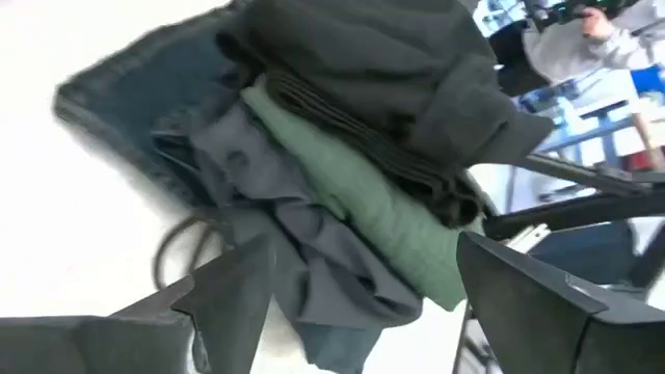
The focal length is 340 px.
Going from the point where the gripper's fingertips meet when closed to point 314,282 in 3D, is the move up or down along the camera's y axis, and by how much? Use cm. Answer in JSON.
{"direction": "down", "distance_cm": 3.9}

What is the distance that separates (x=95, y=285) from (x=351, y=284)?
162 millimetres

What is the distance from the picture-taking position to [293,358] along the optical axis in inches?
11.26

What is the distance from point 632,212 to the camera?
0.443 metres

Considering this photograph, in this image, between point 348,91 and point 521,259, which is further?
point 348,91

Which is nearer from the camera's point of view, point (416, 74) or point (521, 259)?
point (521, 259)

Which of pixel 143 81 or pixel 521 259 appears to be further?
pixel 143 81

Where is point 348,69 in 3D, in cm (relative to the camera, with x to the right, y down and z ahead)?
(0.7, -6.7, 18.7)

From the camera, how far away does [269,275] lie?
0.324ft

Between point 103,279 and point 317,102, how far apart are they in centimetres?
17.6

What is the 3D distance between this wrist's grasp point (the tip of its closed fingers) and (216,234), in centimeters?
18.9

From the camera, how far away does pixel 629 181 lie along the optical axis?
0.431 metres

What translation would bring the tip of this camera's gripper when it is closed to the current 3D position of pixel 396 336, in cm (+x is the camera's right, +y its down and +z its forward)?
(5.9, 14.5, 26.8)

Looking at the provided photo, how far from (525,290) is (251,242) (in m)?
0.070

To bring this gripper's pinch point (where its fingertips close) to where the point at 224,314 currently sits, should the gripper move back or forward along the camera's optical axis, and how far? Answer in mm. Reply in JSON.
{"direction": "back", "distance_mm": 39}

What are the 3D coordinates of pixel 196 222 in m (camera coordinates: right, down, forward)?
(-0.107, 0.025, 0.260)

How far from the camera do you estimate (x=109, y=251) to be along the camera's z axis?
8.62 inches

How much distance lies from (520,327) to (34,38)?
31.0 cm

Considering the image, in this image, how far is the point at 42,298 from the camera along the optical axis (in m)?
0.193

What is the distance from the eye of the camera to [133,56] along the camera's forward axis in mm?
239

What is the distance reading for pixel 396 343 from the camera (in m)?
0.374

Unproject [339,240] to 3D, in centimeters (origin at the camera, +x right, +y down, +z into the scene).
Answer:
(0.2, 3.2, 21.3)

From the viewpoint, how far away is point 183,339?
5.5 cm

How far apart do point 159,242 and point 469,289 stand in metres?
0.218

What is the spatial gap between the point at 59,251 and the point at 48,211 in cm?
2.6
